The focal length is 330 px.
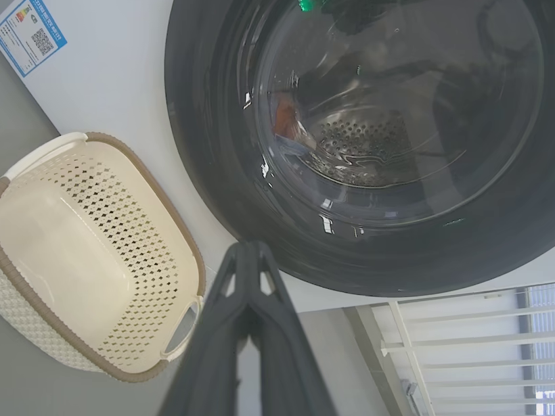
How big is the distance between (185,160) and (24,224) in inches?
8.69

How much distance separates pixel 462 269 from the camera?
0.398 metres

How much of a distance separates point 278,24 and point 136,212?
0.327 m

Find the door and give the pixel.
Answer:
(204, 126)

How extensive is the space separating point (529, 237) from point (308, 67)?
302 mm

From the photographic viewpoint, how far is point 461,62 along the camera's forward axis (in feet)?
1.097

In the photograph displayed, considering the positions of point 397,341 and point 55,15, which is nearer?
point 55,15

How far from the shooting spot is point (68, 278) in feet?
1.412

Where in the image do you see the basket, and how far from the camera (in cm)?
(1,280), 27.7 cm

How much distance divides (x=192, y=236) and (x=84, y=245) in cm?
15.5

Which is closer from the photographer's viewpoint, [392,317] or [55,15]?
[55,15]

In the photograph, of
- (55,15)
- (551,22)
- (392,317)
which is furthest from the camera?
(392,317)

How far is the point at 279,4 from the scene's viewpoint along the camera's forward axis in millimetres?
320

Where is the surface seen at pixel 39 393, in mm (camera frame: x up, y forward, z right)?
(-211, 358, -269)

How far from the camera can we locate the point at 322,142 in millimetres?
423

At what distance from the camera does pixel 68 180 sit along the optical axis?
446 mm

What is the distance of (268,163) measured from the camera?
0.422 metres

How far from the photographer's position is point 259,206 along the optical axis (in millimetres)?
410

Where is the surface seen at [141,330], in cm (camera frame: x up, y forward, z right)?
(-16.5, 44.0, -18.3)
